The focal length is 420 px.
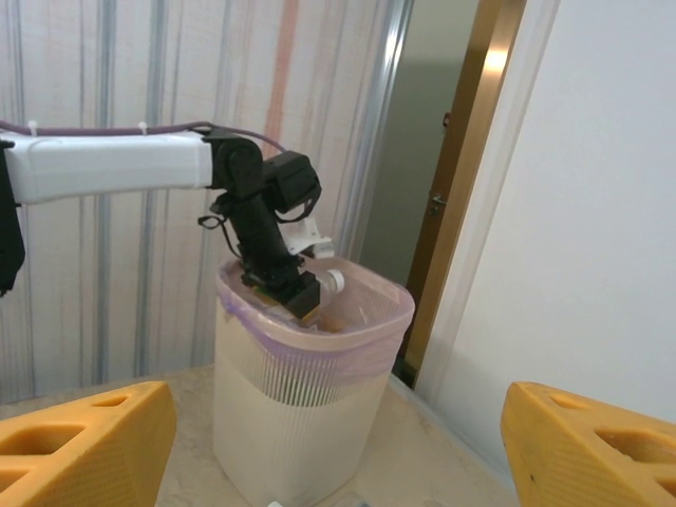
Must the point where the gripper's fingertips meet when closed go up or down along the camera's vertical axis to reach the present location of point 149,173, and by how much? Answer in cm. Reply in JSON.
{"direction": "up", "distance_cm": 10.9}

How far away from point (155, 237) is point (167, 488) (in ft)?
1.397

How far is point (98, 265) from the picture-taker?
74.2cm

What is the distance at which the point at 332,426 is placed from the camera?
0.535 meters

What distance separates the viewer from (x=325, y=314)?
72.7 centimetres

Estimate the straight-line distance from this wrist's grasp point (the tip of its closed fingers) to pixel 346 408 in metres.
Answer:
0.479

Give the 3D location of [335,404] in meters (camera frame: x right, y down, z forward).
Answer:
(0.000, 0.190, 0.517)

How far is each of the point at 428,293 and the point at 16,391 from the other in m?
0.830

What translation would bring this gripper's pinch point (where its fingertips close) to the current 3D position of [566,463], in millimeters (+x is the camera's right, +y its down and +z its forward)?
(38, 2, -25)

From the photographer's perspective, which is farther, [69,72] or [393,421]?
[393,421]

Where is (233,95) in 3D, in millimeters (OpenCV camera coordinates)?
(-188, -289, 770)

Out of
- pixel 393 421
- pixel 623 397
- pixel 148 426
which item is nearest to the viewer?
pixel 148 426

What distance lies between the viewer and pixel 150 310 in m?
0.826

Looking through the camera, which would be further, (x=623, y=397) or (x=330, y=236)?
(x=330, y=236)

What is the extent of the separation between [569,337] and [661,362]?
0.423 feet

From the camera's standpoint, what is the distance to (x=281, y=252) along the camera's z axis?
50.7cm

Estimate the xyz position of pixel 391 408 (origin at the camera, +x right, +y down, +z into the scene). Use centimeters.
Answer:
(11.3, 31.8, 83.9)

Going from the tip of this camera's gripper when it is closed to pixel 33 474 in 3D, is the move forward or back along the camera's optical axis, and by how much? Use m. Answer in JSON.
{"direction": "back", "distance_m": 0.037}

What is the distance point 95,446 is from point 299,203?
470mm

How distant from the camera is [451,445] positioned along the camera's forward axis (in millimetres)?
767

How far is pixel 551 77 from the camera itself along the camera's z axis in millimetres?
708

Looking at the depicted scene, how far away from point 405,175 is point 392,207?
0.232 m

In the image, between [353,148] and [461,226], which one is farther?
[353,148]

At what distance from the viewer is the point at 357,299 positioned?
68.9 centimetres

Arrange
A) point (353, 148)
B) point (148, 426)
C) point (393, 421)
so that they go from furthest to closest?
point (353, 148) → point (393, 421) → point (148, 426)

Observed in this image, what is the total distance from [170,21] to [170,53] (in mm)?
48

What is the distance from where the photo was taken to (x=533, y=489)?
8.1 cm
